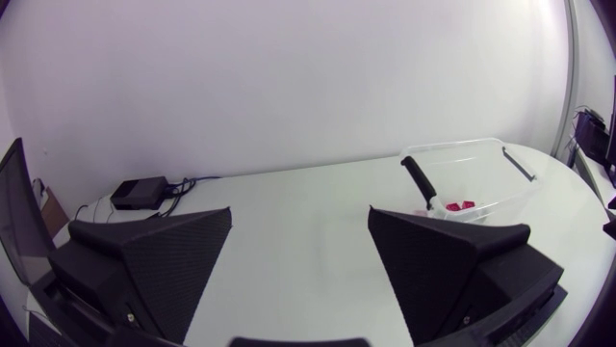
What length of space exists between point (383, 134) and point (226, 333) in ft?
2.166

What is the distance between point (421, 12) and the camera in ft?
1.456

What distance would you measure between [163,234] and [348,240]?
16.86 inches

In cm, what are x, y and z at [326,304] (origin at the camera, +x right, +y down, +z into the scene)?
(4.8, 25.3, 31.1)

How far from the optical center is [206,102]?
1.885 ft

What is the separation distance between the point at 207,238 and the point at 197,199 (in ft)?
1.992

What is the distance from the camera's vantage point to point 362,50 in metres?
0.515

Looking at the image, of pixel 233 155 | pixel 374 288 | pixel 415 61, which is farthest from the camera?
pixel 233 155

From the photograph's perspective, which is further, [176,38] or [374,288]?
[176,38]

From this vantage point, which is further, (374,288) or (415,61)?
(415,61)

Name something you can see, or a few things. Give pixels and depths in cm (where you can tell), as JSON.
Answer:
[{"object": "container", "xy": [500, 164]}, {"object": "small black box", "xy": [142, 191], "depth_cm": 59.0}]

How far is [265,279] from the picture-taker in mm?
371

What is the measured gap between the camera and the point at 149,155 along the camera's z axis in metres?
0.652

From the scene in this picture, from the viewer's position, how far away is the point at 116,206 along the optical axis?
23.07 inches

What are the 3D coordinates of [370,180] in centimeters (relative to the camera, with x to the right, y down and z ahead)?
(19.9, 6.6, 58.6)

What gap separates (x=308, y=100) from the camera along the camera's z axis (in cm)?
58.7

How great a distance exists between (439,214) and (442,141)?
21.67 inches

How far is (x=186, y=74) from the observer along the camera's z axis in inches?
20.75
